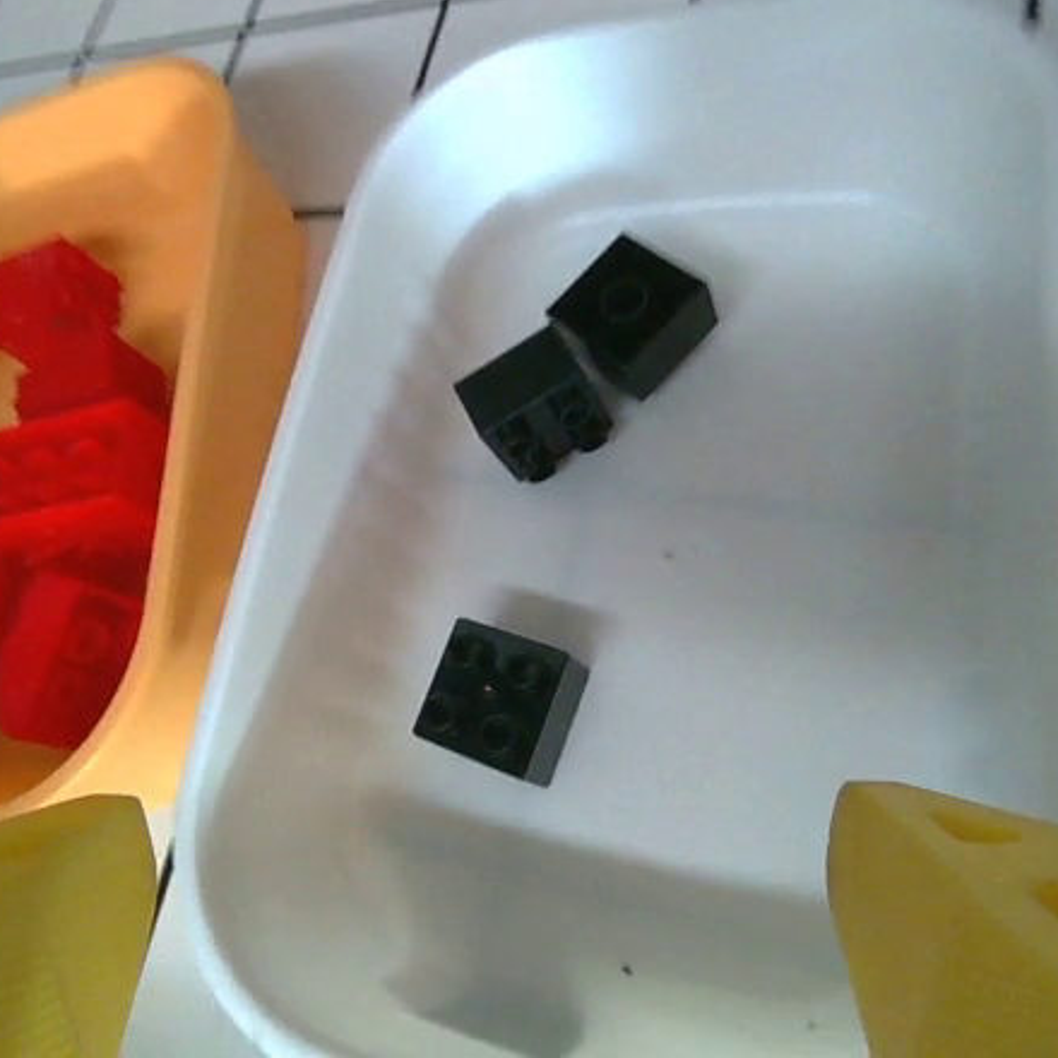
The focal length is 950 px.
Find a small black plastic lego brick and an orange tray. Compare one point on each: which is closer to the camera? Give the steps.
Small black plastic lego brick: pixel (503, 696), depth ≈ 22.8 cm
Orange tray: pixel (131, 162), depth ≈ 34.8 cm
Compare the depths: 22.8 < 34.8
Answer: small black plastic lego brick
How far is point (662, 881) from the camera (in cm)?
21.6
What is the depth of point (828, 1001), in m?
0.194
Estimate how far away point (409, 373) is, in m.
0.268
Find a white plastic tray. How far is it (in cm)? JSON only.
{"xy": [809, 571], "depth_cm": 22.9}
